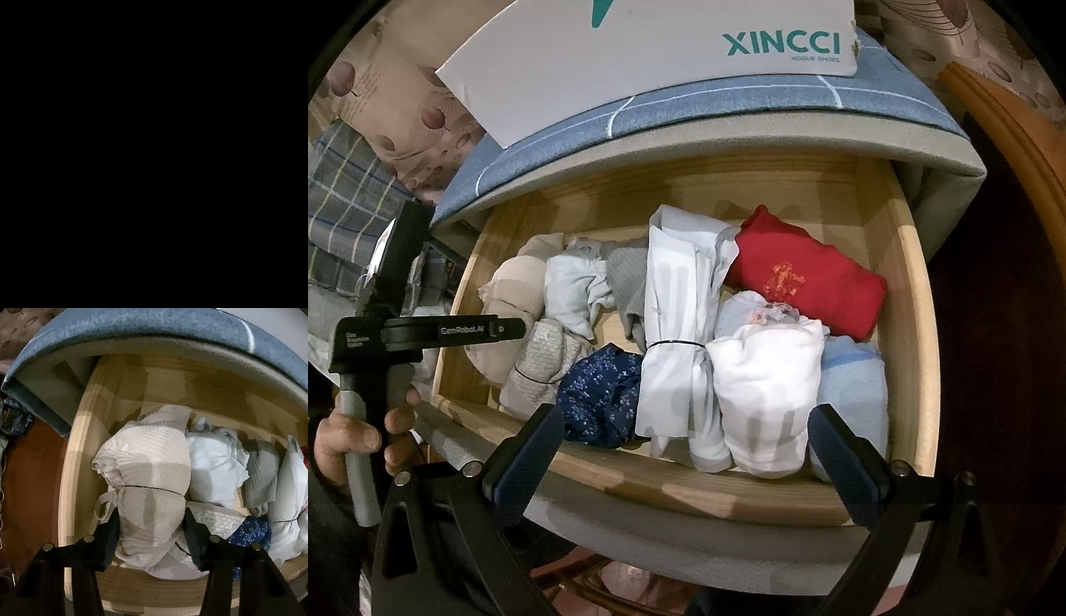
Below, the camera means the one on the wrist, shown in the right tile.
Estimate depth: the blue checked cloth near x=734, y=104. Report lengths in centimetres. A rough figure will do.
12
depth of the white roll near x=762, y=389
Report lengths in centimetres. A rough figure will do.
15
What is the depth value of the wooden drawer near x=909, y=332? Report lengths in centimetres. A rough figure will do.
14
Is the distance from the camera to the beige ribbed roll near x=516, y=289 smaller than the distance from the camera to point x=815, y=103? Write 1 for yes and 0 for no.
0
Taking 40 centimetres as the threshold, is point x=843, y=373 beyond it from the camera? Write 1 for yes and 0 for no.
0
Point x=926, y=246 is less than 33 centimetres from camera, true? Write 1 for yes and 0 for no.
1
